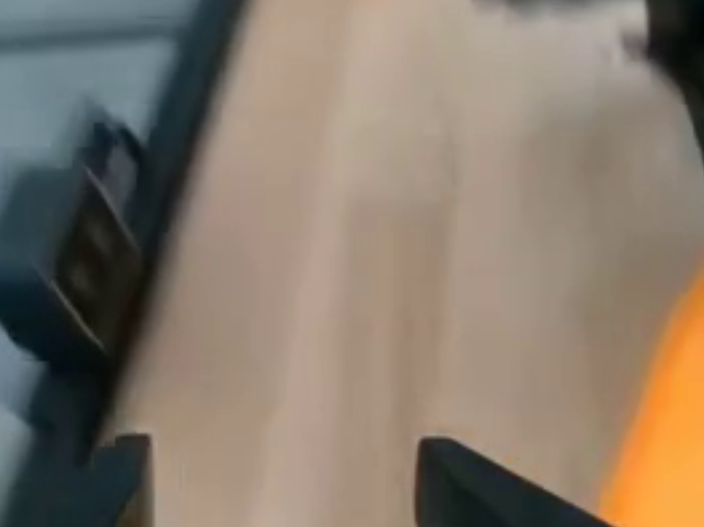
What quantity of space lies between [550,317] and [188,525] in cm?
12.3

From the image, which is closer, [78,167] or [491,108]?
[78,167]

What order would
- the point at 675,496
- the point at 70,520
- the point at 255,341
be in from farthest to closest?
the point at 255,341, the point at 675,496, the point at 70,520

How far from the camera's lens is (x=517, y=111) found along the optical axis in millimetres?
324

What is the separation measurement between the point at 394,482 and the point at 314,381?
42mm

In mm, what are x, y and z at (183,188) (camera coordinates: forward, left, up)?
(329, 65, 29)

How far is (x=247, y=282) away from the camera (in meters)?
0.29

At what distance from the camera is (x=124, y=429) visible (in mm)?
264

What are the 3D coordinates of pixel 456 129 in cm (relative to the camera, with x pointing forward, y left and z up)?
(32.4, -3.6, 4.7)

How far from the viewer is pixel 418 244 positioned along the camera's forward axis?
29.3 centimetres

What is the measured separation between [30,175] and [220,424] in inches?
3.77

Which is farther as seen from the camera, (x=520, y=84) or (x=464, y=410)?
(x=520, y=84)

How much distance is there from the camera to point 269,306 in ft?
0.94

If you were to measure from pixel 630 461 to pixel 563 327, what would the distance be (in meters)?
0.04

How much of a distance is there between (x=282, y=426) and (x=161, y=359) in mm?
50

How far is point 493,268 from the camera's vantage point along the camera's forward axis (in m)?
0.28

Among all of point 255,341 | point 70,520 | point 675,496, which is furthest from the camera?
point 255,341

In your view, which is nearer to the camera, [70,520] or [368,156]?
[70,520]

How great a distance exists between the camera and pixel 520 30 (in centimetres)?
35.2

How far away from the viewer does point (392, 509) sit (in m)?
0.24

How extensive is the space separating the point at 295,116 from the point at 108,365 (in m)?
0.13

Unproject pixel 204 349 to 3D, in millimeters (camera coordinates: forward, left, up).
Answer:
(279, 49, -28)

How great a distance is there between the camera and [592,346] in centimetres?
25.9
